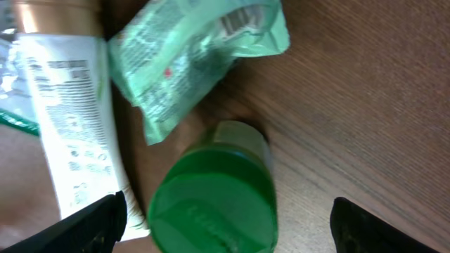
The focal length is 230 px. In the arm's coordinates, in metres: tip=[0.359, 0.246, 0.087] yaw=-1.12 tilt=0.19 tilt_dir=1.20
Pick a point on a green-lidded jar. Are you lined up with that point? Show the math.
Green-lidded jar: at (211, 215)
Going straight down, the gripper lands at: (224, 198)
Error right in the image ≈ -0.006 m
Error up in the image ≈ -0.009 m
Image right, in the arm's axes = (cos(yaw), sin(yaw)) = (cos(-1.12), sin(-1.12)) = (0.436, -0.900)
Image up, in the arm's axes = (-sin(yaw), cos(yaw)) = (0.900, 0.436)
Move = error right * image right + error up * image up = -0.006 * (0.436, -0.900) + (-0.009) * (0.900, 0.436) = (-0.011, 0.001) m
Goal = tip + move = (0.359, 0.246) + (-0.011, 0.001) = (0.348, 0.247) m
Distance to move = sqrt((-0.011)^2 + 0.001^2) = 0.011 m
Lined up (within 0.02 m)? 0.011 < 0.02, so yes
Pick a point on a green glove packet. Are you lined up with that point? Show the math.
Green glove packet: at (176, 49)
Going straight down, the gripper lands at: (224, 198)
Error right in the image ≈ -0.034 m
Error up in the image ≈ 0.064 m
Image right, in the arm's axes = (cos(yaw), sin(yaw)) = (cos(-1.12), sin(-1.12)) = (0.436, -0.900)
Image up, in the arm's axes = (-sin(yaw), cos(yaw)) = (0.900, 0.436)
Move = error right * image right + error up * image up = -0.034 * (0.436, -0.900) + 0.064 * (0.900, 0.436) = (0.043, 0.059) m
Goal = tip + move = (0.359, 0.246) + (0.043, 0.059) = (0.402, 0.305) m
Distance to move = sqrt(0.043^2 + 0.059^2) = 0.073 m
Lined up (within 0.02 m)? 0.073 >= 0.02, so no
